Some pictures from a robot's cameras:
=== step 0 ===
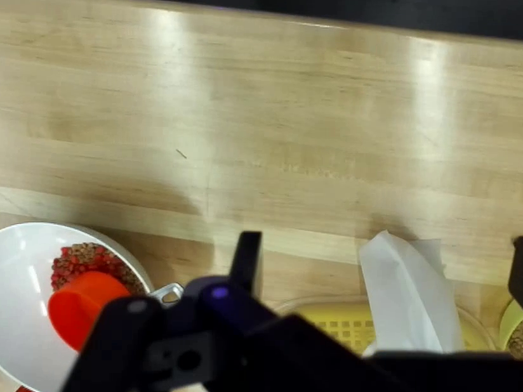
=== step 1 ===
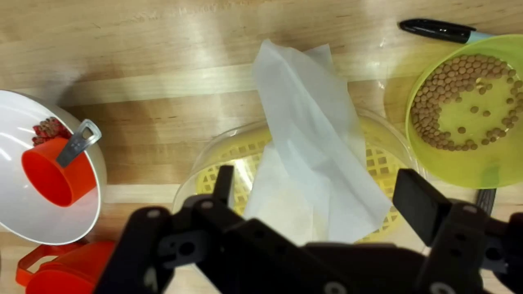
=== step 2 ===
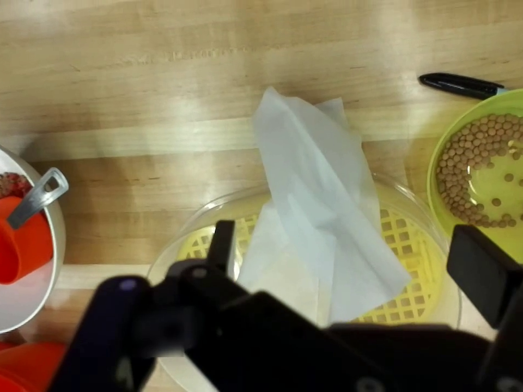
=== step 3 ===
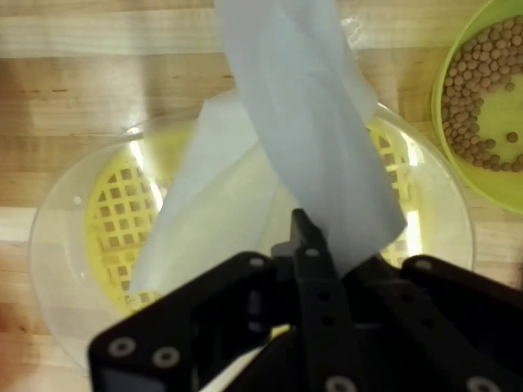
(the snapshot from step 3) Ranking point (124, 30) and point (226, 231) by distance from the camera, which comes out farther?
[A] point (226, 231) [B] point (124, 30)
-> B
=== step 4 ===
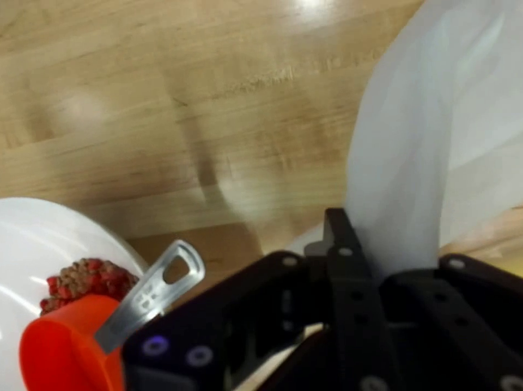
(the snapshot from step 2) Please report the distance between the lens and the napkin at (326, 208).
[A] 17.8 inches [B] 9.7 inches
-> B
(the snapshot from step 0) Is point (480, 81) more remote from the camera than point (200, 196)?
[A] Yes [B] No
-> B
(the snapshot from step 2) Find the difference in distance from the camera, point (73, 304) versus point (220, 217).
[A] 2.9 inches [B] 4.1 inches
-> A
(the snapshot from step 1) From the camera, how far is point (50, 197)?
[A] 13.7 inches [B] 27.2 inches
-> A
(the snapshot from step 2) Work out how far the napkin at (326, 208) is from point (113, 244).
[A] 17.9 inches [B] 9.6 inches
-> B
